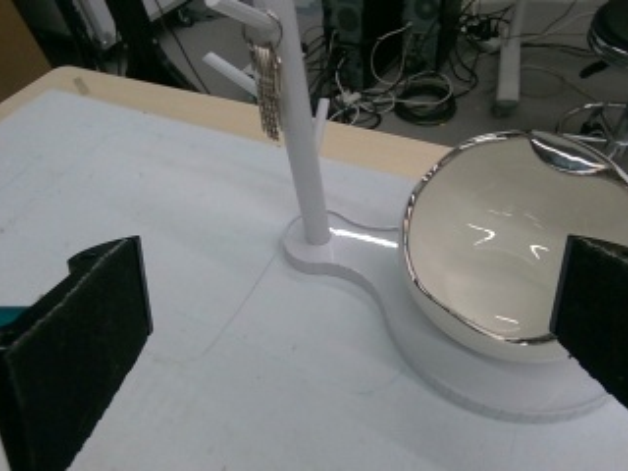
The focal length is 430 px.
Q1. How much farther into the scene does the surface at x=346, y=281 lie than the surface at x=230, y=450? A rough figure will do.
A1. 7 cm.

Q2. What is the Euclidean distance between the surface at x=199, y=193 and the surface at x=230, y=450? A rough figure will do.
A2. 24 cm.

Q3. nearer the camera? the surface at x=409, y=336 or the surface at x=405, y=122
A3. The surface at x=409, y=336.

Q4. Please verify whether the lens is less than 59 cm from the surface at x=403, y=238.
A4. Yep.

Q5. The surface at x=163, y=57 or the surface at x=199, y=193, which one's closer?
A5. The surface at x=199, y=193.

